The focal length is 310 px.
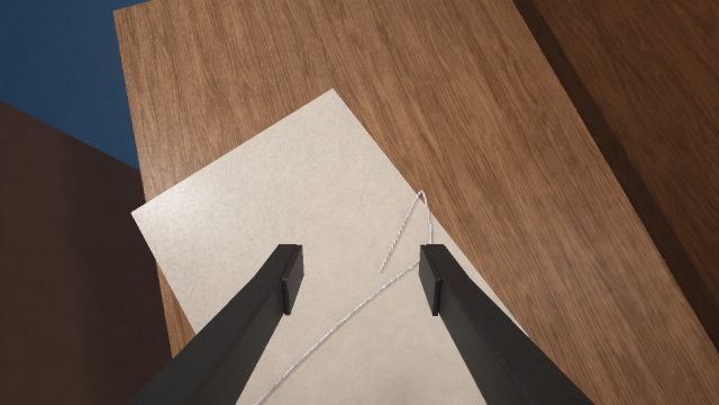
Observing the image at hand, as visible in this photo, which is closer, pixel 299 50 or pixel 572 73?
pixel 299 50

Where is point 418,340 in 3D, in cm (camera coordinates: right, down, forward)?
(7.2, 16.7, 37.2)

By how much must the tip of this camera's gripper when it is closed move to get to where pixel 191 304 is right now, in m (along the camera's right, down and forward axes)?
(-0.211, 0.100, 0.238)

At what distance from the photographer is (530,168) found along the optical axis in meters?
0.428

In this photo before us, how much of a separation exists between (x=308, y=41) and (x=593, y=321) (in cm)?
55.4

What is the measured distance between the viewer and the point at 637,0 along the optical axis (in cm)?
41.2

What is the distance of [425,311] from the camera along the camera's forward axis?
0.381 m

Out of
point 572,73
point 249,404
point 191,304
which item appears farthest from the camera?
point 572,73

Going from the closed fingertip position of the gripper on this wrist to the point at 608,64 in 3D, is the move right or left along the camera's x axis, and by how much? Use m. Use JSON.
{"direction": "right", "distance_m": 0.387}

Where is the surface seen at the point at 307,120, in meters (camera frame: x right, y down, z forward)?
(-0.076, -0.119, 0.448)

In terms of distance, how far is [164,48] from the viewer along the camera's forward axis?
0.481 metres

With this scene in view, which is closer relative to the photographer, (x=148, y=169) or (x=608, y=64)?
(x=148, y=169)

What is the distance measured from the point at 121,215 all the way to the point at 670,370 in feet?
3.656

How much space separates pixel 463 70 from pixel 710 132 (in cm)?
31.3

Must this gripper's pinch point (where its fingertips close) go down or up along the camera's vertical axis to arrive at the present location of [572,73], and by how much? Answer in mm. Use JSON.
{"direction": "up", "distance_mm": 256}

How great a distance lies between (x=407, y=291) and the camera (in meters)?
0.387

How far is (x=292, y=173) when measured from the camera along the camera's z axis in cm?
42.7

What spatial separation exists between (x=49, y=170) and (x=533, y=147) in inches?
36.51

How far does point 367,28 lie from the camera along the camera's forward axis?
48.8cm

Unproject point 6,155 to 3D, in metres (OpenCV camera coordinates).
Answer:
(-0.655, -0.086, 0.569)

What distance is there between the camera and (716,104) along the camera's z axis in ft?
1.209

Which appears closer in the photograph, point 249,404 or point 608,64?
point 249,404

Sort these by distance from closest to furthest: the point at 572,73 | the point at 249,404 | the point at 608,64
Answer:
the point at 249,404 < the point at 608,64 < the point at 572,73

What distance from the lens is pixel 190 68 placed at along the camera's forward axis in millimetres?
472

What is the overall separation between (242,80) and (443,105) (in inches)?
12.01

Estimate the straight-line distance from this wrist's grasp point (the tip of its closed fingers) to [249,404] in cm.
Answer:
32.1

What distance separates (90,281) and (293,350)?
575 mm
